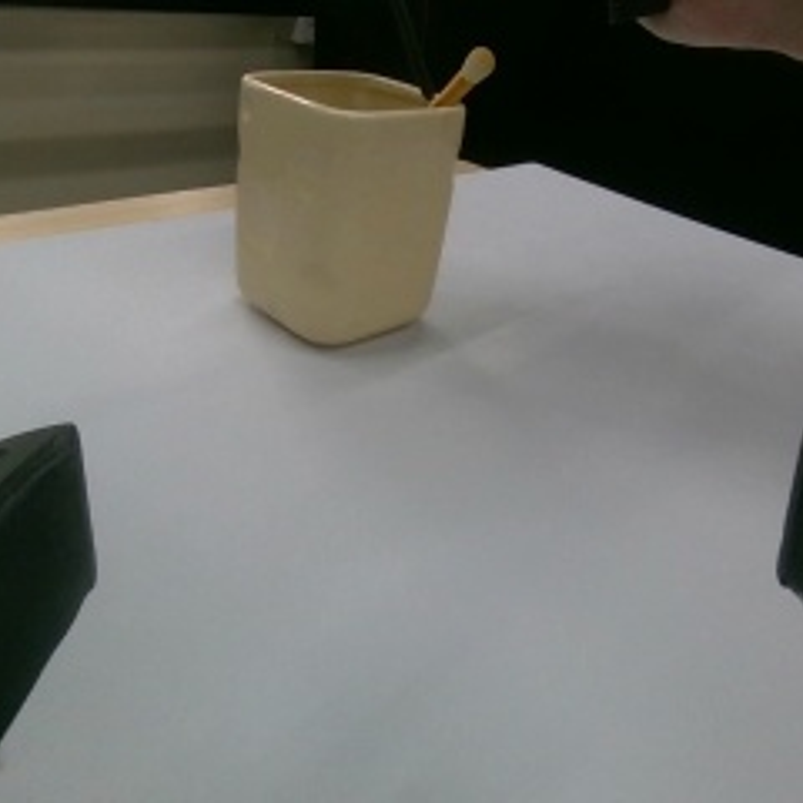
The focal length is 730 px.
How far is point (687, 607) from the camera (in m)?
0.24
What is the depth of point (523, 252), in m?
0.49
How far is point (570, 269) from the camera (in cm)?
48.0
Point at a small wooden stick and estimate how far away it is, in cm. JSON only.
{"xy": [476, 68], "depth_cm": 31.8}
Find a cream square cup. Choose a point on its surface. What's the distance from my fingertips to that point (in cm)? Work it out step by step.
Where the fingertips would meet: pixel (424, 450), depth ≈ 11.4 cm
Cream square cup: pixel (349, 152), depth ≈ 29.2 cm
Ahead = object depth − fingertip depth = 29.2 − 11.4 = 17.8 cm
Right of the fingertips ≈ -1.5 cm
Down from the fingertips ≈ -10.8 cm
Total distance = √(ahead² + right² + down²) = √(17.8² + (-1.5)² + (-10.8)²) = 20.9 cm
